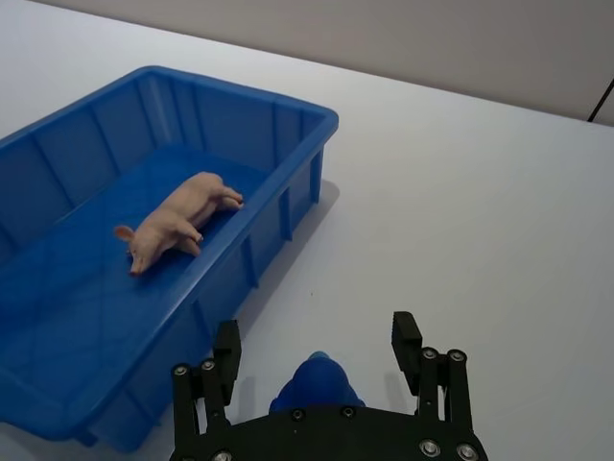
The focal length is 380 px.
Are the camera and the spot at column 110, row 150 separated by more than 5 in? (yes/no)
Yes.
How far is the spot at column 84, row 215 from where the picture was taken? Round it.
About 29 cm.
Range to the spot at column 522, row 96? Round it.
About 42 cm.
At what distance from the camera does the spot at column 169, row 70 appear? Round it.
About 31 cm.
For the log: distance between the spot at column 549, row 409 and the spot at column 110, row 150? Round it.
About 34 cm.
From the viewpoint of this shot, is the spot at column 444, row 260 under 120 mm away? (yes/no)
No.
